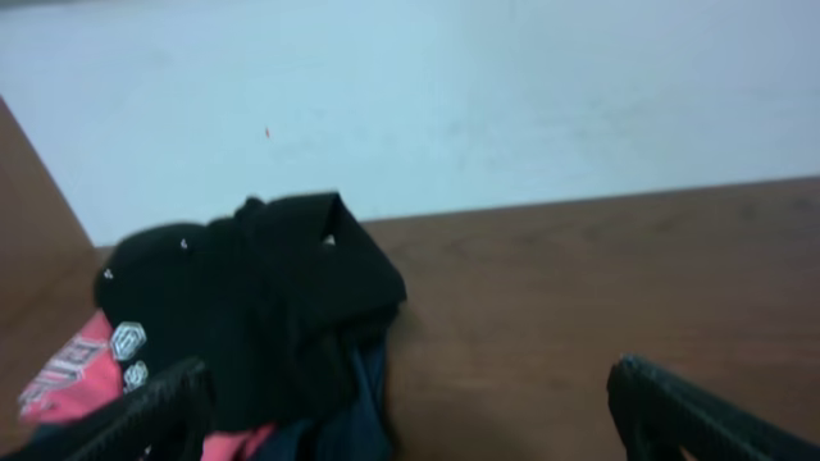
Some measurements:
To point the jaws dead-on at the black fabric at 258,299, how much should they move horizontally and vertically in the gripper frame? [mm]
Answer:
110 mm to the left / 102 mm down
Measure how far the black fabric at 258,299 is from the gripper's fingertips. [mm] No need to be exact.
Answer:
229 mm
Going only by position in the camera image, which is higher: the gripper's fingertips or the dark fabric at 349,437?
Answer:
the gripper's fingertips
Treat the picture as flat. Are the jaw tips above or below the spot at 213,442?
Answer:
above
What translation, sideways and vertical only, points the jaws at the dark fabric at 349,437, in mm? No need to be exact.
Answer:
46 mm to the left / 198 mm down
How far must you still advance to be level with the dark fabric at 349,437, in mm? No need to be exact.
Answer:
135 mm
